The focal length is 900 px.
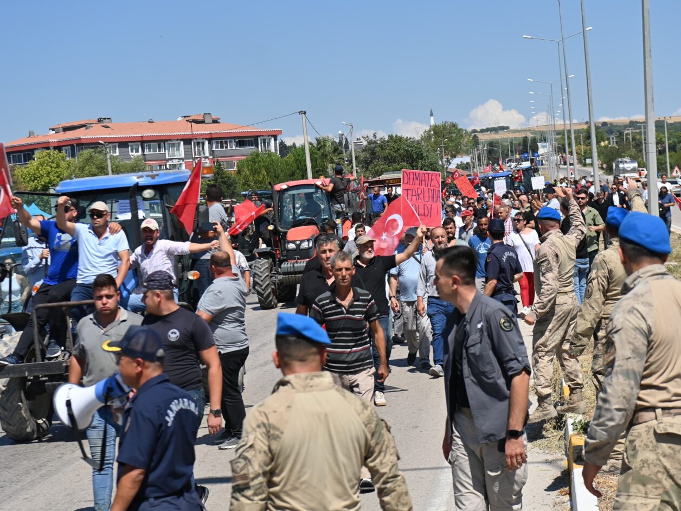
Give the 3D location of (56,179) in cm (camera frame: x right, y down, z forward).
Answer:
(-2480, -660, 7867)

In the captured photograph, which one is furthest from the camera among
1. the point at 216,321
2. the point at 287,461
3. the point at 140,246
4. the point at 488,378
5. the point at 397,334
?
the point at 397,334

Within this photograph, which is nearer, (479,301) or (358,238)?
(479,301)

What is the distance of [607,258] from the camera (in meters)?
7.03

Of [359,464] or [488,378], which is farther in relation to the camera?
[488,378]

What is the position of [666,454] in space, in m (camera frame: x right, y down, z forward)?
(1.37, 0.83, 3.73)

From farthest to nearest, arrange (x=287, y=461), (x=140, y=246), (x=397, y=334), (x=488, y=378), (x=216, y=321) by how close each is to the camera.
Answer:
(x=397, y=334) > (x=140, y=246) > (x=216, y=321) > (x=488, y=378) > (x=287, y=461)

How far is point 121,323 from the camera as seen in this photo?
20.8 ft

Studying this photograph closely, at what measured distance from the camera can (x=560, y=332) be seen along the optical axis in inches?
328

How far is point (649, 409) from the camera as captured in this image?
380cm

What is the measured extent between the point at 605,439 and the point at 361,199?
19.4 meters

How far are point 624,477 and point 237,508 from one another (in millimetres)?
1671

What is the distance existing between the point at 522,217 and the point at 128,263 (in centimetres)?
758

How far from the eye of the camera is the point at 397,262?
909 centimetres

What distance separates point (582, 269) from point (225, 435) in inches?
267

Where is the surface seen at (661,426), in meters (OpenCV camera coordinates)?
(1.34, 0.72, 3.73)

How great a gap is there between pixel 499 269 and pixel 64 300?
14.9ft

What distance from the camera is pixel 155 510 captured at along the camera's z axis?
3.98m

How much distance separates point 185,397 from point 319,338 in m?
0.94

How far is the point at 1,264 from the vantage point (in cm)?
1031

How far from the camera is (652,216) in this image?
3.81 m

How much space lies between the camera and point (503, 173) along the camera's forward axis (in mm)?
53566

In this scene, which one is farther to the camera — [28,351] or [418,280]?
[418,280]
